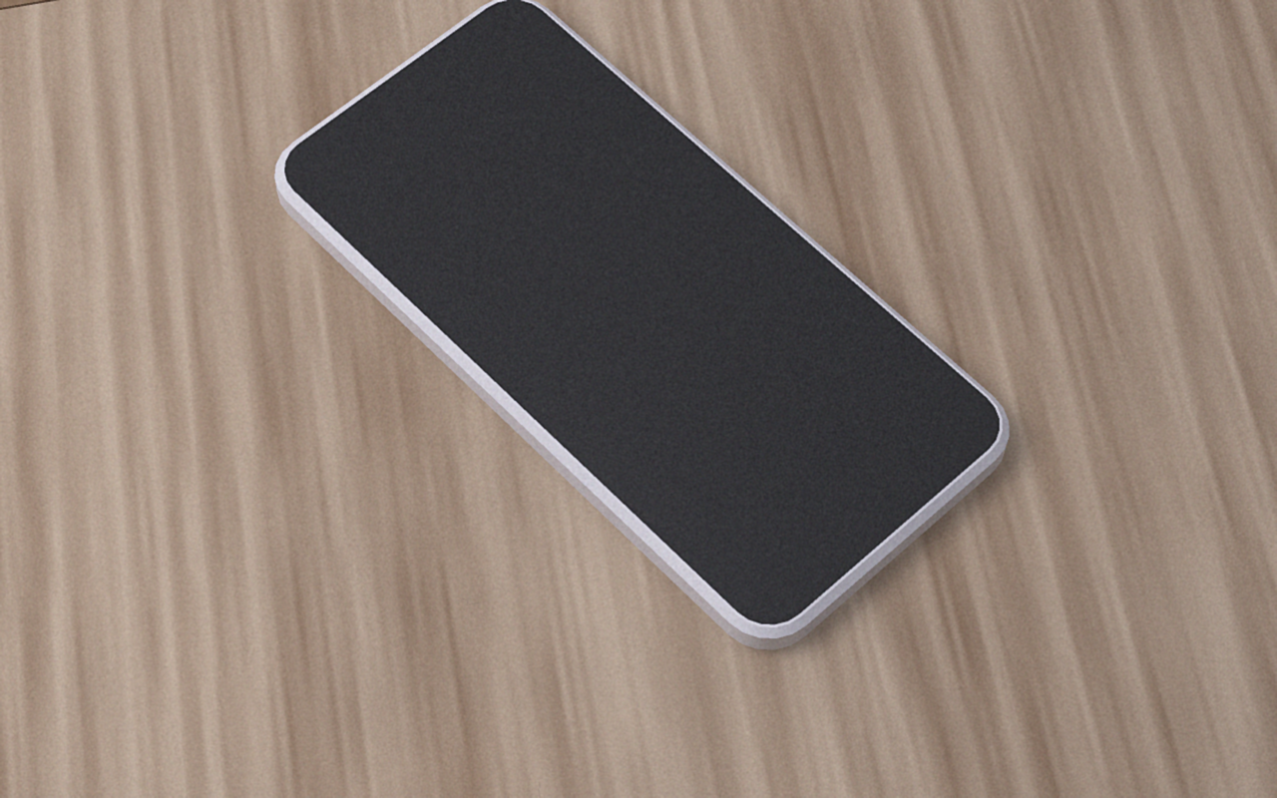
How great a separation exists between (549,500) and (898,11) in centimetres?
13.8

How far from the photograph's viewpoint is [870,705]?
0.513 meters

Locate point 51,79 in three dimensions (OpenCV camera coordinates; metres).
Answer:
(-0.122, -0.066, 0.580)

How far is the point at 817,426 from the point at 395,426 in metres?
0.082

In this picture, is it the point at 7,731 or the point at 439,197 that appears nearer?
the point at 7,731

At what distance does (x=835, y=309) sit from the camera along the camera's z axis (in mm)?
546

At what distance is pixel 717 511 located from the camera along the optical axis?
1.716 feet

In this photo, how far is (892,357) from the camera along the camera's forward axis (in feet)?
1.773

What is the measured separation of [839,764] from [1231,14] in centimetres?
19.4

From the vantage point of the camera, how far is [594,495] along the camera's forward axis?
1.729 ft

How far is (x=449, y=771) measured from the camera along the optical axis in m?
0.505

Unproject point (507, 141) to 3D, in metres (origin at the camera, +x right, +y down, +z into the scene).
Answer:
(-0.027, -0.052, 0.564)

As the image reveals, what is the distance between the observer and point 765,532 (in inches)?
20.51

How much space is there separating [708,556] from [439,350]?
69mm

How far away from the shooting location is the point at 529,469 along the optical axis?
536mm

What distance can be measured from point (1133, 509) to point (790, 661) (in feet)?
0.243

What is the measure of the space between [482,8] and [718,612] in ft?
0.479

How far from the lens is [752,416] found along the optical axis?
1.750ft

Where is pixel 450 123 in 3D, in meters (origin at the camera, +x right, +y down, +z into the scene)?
(-0.038, -0.056, 0.566)

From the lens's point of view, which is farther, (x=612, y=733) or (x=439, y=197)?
(x=439, y=197)
